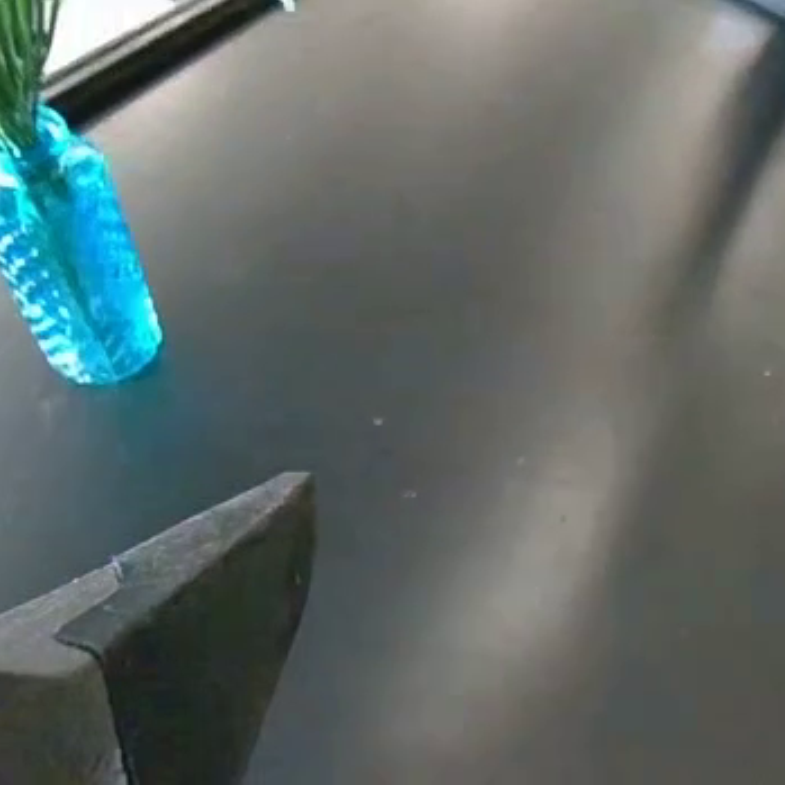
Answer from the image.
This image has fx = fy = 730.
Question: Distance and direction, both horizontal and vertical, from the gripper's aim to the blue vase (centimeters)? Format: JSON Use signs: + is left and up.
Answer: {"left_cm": 18.8, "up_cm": 1.0}

